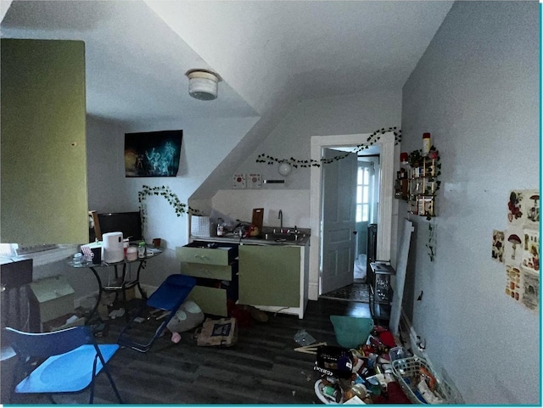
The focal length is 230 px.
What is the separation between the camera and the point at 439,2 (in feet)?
4.33

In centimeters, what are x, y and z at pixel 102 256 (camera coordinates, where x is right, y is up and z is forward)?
(-151, -47, 204)

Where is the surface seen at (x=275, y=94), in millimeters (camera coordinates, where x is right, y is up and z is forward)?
(36, 1036, 2170)

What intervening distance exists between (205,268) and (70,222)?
1647mm

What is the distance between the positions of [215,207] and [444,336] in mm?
2650

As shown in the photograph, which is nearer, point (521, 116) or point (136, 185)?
point (521, 116)

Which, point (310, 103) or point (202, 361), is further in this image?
point (310, 103)

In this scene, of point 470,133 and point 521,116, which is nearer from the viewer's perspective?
point 521,116

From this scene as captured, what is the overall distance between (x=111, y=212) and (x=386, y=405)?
308 centimetres

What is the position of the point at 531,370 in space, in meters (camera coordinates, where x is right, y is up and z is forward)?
(0.90, -0.57, 0.79)

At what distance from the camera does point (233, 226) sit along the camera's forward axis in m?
2.97

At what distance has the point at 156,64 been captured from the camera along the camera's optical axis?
1344 millimetres

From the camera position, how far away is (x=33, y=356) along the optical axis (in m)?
1.09

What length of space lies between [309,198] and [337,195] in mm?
466

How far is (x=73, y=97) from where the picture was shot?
847mm

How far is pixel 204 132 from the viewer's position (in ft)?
8.29

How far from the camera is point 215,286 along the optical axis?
2.42 metres

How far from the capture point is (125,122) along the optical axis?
2660 mm

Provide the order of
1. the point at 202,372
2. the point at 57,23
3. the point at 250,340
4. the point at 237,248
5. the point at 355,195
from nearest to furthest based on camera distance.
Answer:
the point at 57,23, the point at 202,372, the point at 250,340, the point at 237,248, the point at 355,195

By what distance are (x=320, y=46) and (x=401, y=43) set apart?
607 mm

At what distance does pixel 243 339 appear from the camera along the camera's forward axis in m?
2.08

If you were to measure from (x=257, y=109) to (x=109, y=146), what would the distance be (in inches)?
75.8

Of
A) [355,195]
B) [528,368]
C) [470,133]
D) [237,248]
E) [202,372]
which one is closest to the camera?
[528,368]
